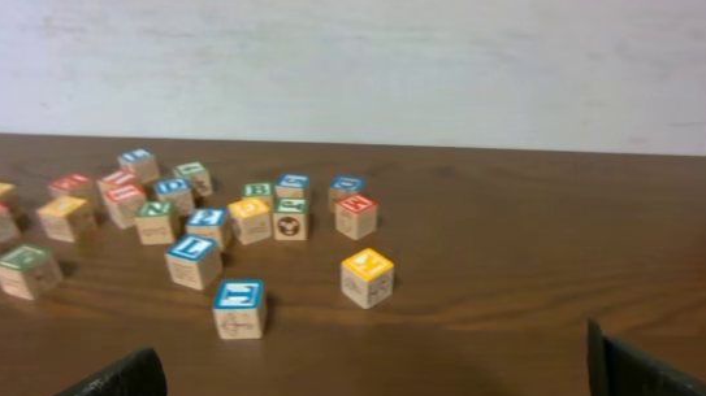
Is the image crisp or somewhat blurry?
It is somewhat blurry, with soft detail.
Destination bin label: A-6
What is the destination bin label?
A-6
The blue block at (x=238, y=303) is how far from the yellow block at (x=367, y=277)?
Roughly 95 millimeters.
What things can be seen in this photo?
Wooden letter blocks on a dark brown wooden surface, a pale wall behind, and dark gripper tips at the bottom edge.
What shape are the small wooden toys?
They are cubes.
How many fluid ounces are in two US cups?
Two US cups hold 16 US fluid ounces.
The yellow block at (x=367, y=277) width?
Roughly 41 millimeters.
